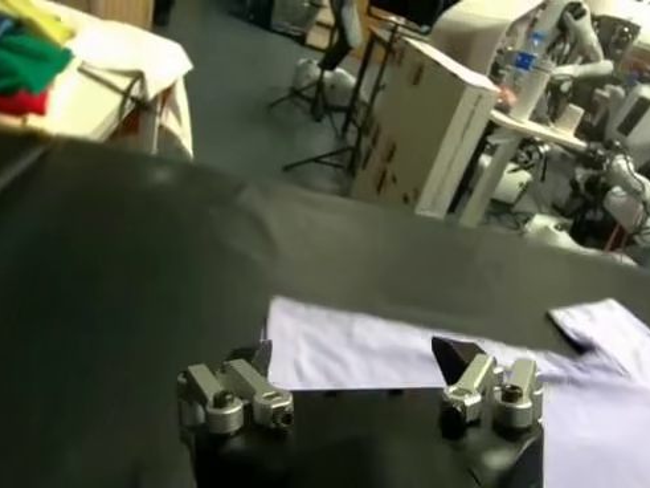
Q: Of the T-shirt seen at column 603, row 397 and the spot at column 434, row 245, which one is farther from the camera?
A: spot at column 434, row 245
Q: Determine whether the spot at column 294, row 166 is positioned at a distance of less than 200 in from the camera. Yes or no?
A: Yes
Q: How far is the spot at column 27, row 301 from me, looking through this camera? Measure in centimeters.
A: 31.7
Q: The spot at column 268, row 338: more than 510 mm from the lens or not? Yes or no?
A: No
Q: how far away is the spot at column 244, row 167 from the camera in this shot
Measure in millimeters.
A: 2359
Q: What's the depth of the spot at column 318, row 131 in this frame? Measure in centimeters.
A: 313.6
